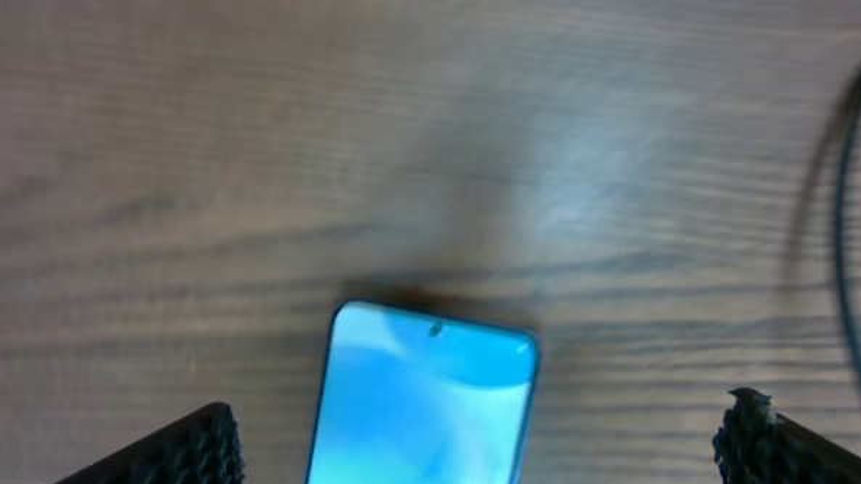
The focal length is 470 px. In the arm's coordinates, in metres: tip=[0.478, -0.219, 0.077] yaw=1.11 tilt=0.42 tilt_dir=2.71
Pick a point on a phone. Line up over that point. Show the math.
Phone: at (427, 375)
Going straight down, the gripper lands at: (466, 353)
Error right in the picture: about -0.014 m
Error up in the picture: about -0.008 m
Picture right, in the arm's axes = (cos(yaw), sin(yaw)) = (cos(1.11), sin(1.11)) = (0.445, 0.896)
Picture up, in the arm's axes = (-sin(yaw), cos(yaw)) = (-0.896, 0.445)
Move = error right * picture right + error up * picture up = -0.014 * (0.445, 0.896) + (-0.008) * (-0.896, 0.445) = (0.001, -0.016) m
Goal = tip + move = (0.478, -0.219) + (0.001, -0.016) = (0.479, -0.235) m
Length of the move = sqrt(0.001^2 + (-0.016)^2) = 0.016 m
Lined up before moving (within 0.02 m)? 0.016 < 0.02, so yes
